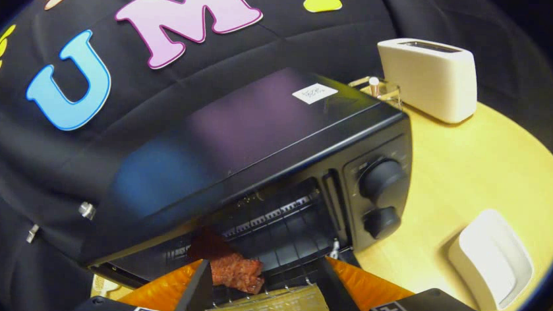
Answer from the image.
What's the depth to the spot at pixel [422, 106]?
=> around 39.2 cm
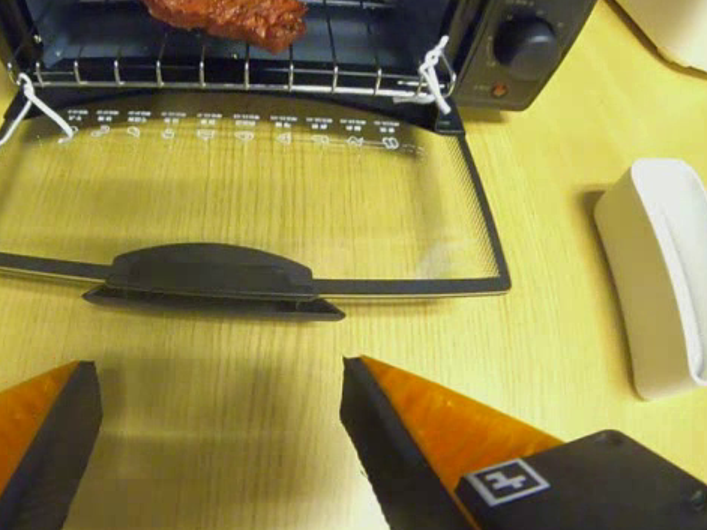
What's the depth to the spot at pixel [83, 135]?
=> around 25.0 cm
